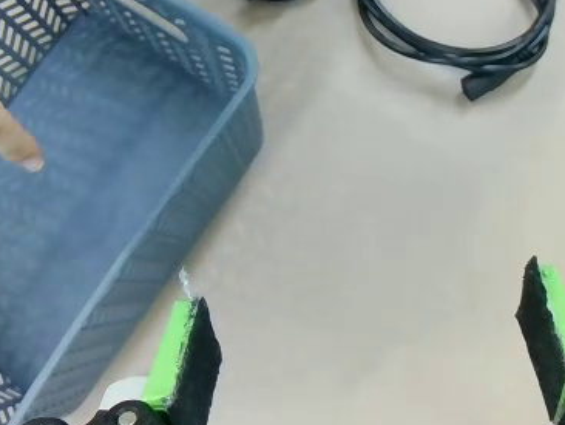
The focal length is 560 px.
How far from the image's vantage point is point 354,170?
1.329 feet

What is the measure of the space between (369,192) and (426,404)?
159mm

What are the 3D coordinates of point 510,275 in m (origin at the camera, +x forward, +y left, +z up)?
(0.384, -0.165, -0.048)

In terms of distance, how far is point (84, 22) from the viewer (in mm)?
440

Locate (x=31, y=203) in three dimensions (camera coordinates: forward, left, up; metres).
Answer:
(0.423, 0.202, 0.005)

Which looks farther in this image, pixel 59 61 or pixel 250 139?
pixel 59 61

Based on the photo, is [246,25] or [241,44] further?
[246,25]

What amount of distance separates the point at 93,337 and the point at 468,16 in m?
0.363

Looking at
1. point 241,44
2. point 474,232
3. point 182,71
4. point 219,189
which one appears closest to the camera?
point 241,44

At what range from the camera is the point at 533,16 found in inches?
16.09

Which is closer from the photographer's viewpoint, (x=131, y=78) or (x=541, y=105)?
(x=541, y=105)

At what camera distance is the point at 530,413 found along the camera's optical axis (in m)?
0.368

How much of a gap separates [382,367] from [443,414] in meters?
0.058

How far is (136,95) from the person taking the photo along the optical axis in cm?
42.6

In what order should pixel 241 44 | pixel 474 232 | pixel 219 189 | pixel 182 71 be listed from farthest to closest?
pixel 182 71 > pixel 474 232 > pixel 219 189 > pixel 241 44

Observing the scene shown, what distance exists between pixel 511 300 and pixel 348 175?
152mm

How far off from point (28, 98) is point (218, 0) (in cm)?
18.1

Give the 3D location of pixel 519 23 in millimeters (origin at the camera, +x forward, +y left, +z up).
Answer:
(409, -193, 150)

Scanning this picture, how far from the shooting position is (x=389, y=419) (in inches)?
14.88

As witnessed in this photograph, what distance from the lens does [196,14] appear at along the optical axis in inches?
11.72

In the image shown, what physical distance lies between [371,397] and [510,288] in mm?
127

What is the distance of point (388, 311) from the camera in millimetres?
389

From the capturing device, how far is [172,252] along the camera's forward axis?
14.27 inches
